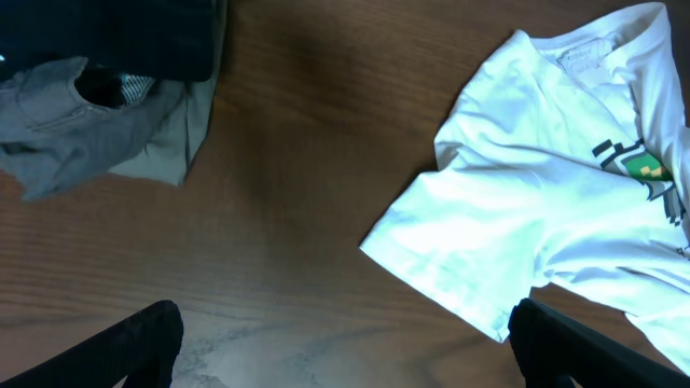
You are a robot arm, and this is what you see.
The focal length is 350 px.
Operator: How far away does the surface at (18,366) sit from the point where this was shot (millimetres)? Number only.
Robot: 254
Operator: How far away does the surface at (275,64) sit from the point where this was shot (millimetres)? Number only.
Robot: 329
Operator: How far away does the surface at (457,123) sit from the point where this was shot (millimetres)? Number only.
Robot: 360
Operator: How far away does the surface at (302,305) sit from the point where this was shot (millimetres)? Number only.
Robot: 304
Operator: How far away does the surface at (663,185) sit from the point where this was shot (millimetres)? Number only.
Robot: 412
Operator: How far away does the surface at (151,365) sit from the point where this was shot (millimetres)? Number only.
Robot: 82
